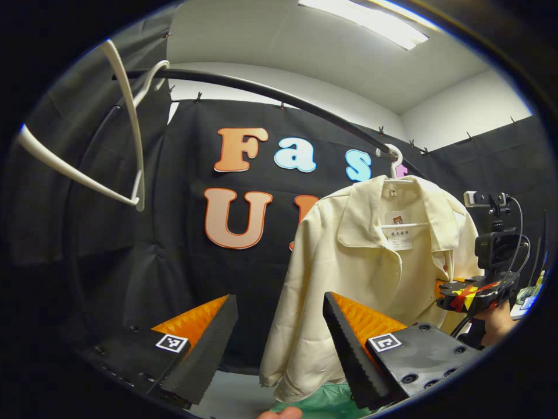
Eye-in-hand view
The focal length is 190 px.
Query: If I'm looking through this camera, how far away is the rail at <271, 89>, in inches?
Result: Depth: 8.3 inches.
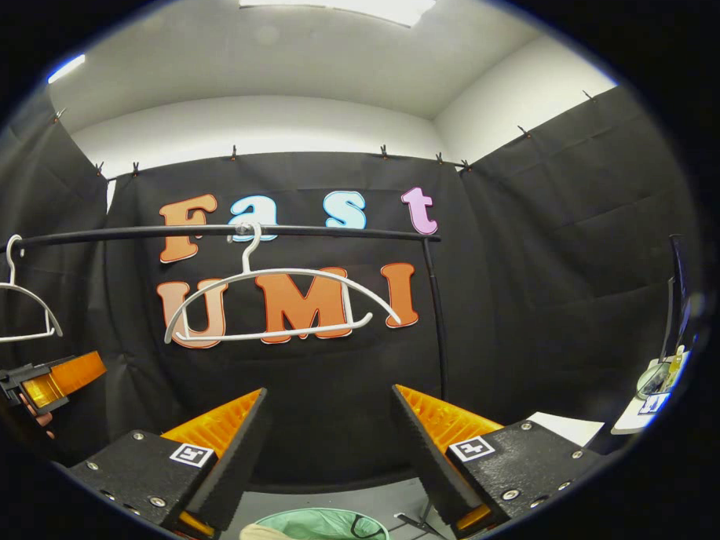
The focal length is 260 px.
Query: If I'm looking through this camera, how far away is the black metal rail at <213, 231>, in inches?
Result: Depth: 13.0 inches.
